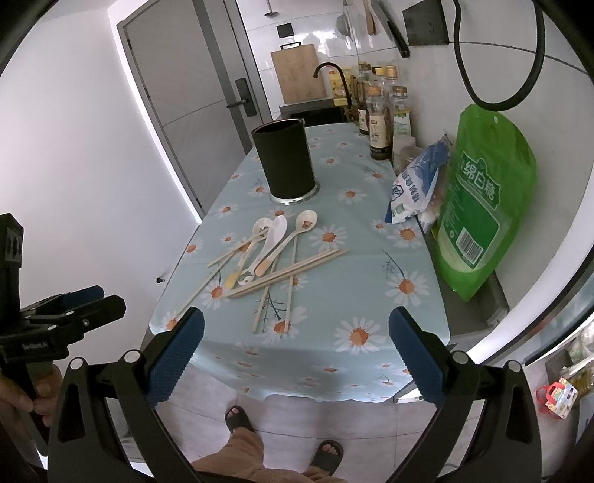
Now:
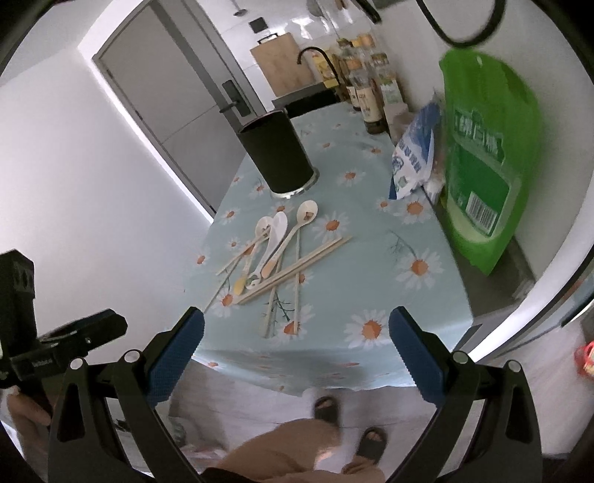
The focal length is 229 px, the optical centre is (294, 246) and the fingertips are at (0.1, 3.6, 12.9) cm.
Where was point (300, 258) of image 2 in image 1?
[296, 262]
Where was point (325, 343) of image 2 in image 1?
[315, 344]
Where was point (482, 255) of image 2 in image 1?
[464, 283]
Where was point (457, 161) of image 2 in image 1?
[456, 199]
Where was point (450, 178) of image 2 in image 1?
[445, 213]
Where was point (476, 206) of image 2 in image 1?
[465, 240]
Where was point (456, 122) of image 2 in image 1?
[462, 165]
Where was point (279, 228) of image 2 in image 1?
[278, 230]
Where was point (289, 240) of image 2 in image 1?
[286, 244]
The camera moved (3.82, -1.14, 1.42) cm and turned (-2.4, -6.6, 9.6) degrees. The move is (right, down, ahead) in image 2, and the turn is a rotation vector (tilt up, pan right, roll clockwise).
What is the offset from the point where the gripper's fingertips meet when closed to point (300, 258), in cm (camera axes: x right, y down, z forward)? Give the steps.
Same point in image 1: (296, 262)
Lens distortion: small
With the camera's turn undone = (296, 262) rotated by (2.4, 6.6, -9.6) degrees = (324, 250)
Shift in x = 324 − 300 = 24 px
Pixels from centre = 324 − 294 = 30 px
Depth = (focal length × move right − pixels from centre × move ahead) ÷ shift = (229 × 3.82 − 30 × 1.42) ÷ 24 = (874.78 − 42.6) ÷ 24 = 832.18 ÷ 24 = 34.7 cm
Right of the camera = (x − centre x) × depth ÷ focal length = (300 − 294) × 34.7 ÷ 229 = 0.9 cm
Down from the camera = (y − centre y) × depth ÷ focal length = (258 − 246) × 34.7 ÷ 229 = 1.8 cm
From the fingertips = (right, down, depth) − fingertips = (0.9, 1.8, 34.7) − (0.1, 3.6, 12.9) = (0.8, -1.8, 21.8) cm
If I closed now, would that point be between the fingertips? no
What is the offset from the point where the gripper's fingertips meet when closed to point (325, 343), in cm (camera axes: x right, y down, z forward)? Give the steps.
Same point in image 1: (315, 344)
Lens distortion: small
With the camera's turn undone = (315, 344) rotated by (2.4, 6.6, -9.6) degrees = (357, 328)
Shift in x = 357 − 325 = 32 px
Pixels from centre = 357 − 294 = 63 px
Depth = (focal length × move right − pixels from centre × move ahead) ÷ shift = (229 × 3.82 − 63 × 1.42) ÷ 32 = (874.78 − 89.46) ÷ 32 = 785.32 ÷ 32 = 24.5 cm
Right of the camera ≈ 3.6 cm
Down from the camera ≈ 11.2 cm
From the fingertips = (right, down, depth) − fingertips = (3.6, 11.2, 24.5) − (0.1, 3.6, 12.9) = (3.5, 7.6, 11.6) cm
If I closed now, would that point be between the fingertips? no
